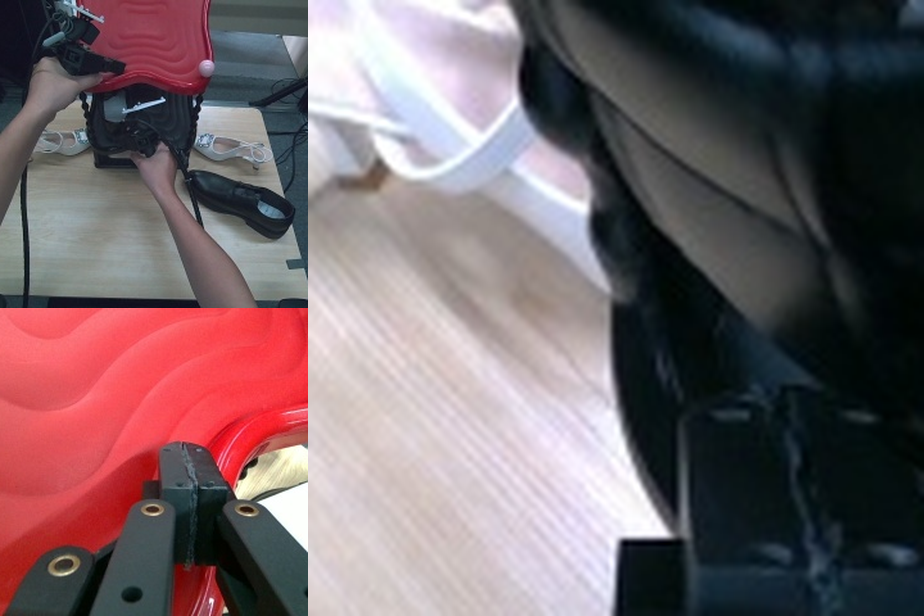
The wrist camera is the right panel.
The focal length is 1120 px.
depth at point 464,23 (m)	0.330
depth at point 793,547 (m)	0.082
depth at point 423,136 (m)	0.300
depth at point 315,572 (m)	0.294
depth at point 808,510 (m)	0.088
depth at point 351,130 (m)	0.369
